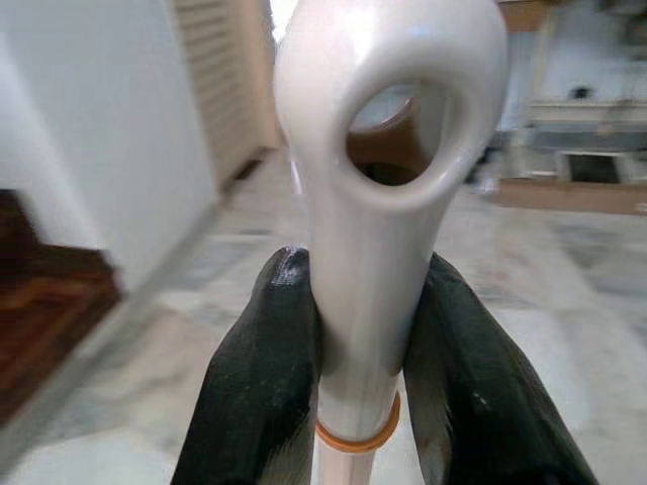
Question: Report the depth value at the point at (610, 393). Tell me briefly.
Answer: Approximately 93.5 cm.

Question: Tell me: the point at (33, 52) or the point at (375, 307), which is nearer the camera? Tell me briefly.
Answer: The point at (375, 307), I think.

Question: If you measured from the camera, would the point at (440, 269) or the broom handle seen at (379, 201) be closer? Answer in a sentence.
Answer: The closer one is the broom handle seen at (379, 201).

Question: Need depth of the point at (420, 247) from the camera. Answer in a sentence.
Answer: It's roughly 6.5 cm from the lens.

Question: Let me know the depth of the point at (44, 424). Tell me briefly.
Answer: About 93.5 cm.

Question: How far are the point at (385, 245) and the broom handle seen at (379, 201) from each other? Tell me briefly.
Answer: Straight line: 0.7 cm.

